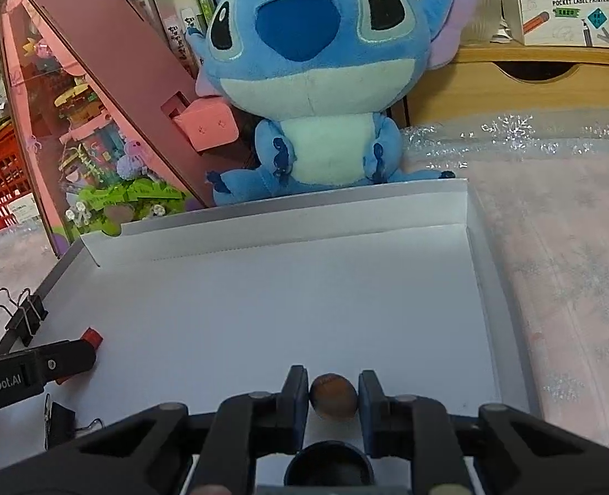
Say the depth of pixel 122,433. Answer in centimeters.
about 7 cm
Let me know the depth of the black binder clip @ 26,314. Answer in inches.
about 9 in
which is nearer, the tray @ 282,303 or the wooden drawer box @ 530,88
the tray
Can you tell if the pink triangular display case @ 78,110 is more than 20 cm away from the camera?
yes
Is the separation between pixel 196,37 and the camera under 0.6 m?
yes
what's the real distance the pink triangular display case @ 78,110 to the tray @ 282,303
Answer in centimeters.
about 22 cm
